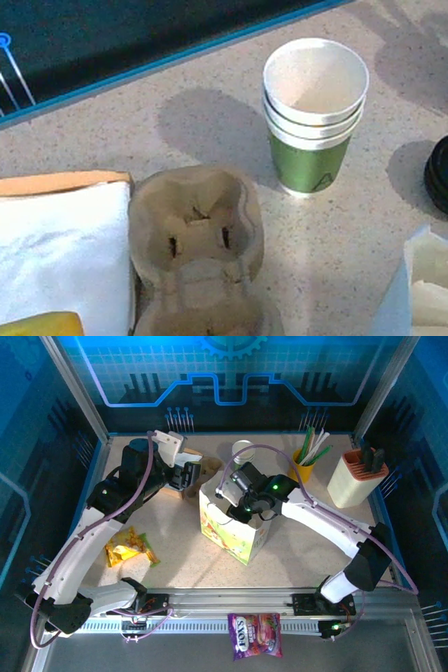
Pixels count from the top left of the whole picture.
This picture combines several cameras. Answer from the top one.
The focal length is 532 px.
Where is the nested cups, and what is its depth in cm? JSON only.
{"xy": [314, 133], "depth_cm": 43.2}
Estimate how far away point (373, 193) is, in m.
0.538
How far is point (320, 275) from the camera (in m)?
0.484
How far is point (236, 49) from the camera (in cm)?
66.7
